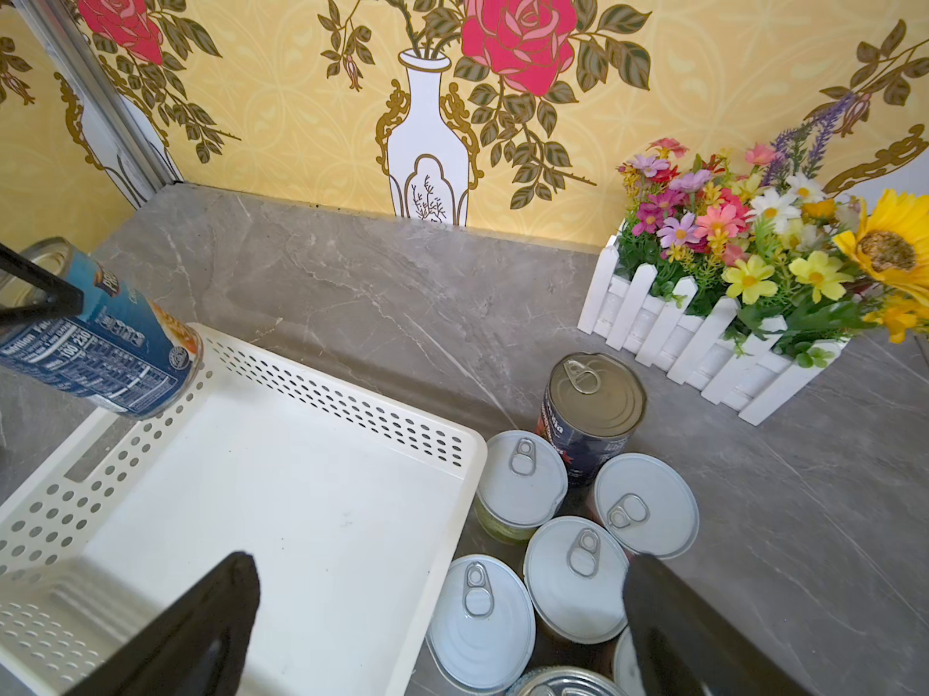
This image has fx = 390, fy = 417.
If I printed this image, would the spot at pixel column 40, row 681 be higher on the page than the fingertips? No.
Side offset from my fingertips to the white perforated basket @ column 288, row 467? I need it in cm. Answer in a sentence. I need to move sideways to line up with the white perforated basket @ column 288, row 467, and the move is 14.9 centimetres left.
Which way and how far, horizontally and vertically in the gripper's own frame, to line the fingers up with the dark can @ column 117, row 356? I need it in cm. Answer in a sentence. To line the gripper up with the dark can @ column 117, row 356 in its own frame, it should move 21.9 centimetres left and 3.5 centimetres down.
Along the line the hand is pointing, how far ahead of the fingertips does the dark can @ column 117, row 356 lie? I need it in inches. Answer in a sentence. The dark can @ column 117, row 356 lies ahead of the gripper tips, along the gripper axis, by 6.9 inches.
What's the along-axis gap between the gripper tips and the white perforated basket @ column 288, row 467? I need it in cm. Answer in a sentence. In the pointing direction, the distance still to close between the jaws and the white perforated basket @ column 288, row 467 is 24.1 centimetres.
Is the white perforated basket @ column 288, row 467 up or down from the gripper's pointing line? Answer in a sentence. In the gripper's frame, the vertical direction toward the white perforated basket @ column 288, row 467 is down.
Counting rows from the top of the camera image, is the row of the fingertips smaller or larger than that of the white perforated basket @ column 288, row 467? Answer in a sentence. The row number is larger for the fingertips.
